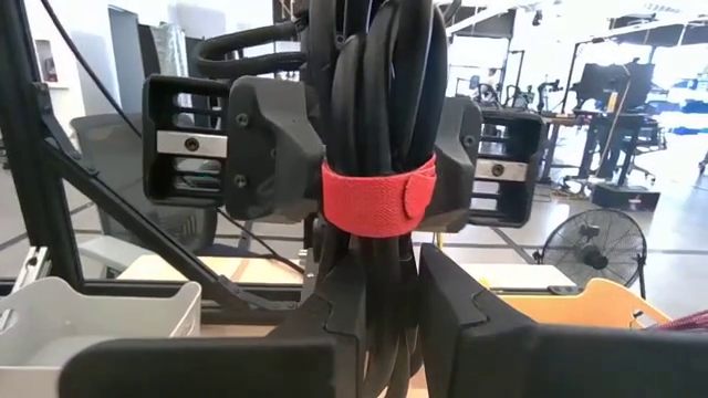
Depth reading at the red strap seen at [377, 198]?

3.3in

what is distance of point [512, 351] to the camera

1.8in

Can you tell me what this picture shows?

A black gripper is in front of a bundle of thick black cables wrapped with a red strap, with a grey bin, an orange bin, a fan and a bright workspace around it.

What's the straight distance from point [86, 189] over to point [512, 351]?

18.9in

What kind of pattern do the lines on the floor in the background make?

A grid of large tiles

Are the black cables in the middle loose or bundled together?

Bundled together

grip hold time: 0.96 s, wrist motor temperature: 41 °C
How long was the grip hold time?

The grip hold time was 0.96 s.

Compute the depth of point [594, 85] in camera coordinates.

144.1in

